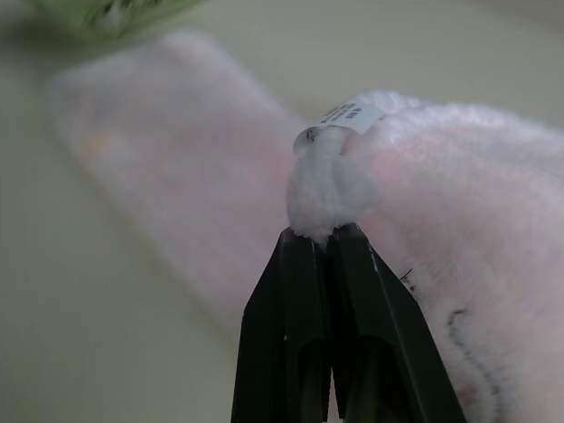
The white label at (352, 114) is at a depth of 10.4 cm.
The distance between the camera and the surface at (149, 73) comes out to 27.6 cm.
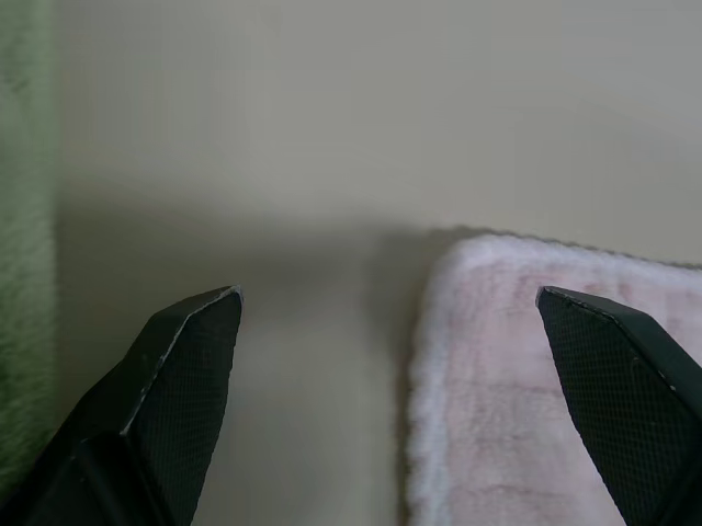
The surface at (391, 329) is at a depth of 11.7 cm.
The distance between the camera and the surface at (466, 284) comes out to 12.8 cm.
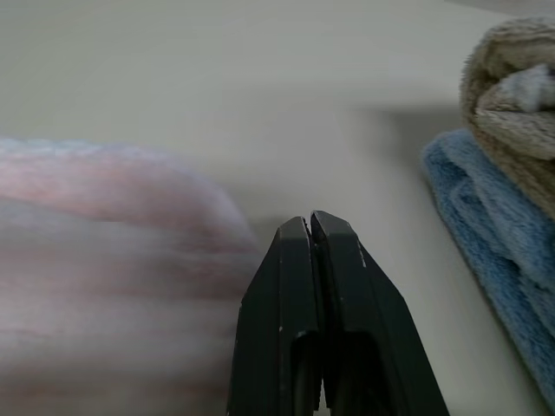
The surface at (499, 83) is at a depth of 11.3 cm.
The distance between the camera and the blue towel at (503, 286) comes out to 12.1 cm.
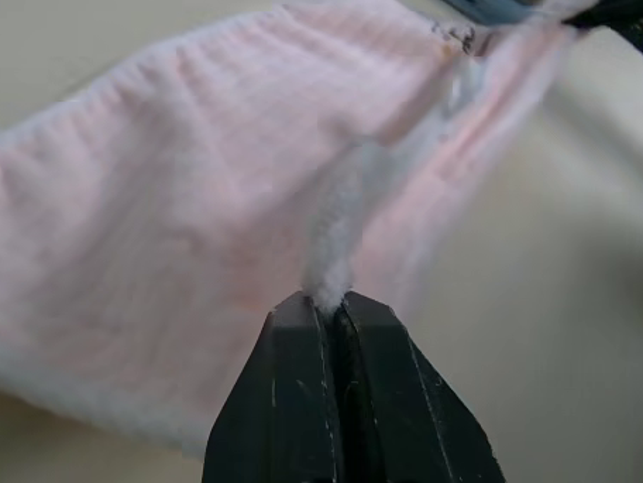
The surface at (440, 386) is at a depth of 7.0 cm.
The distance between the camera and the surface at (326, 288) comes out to 9.2 cm.
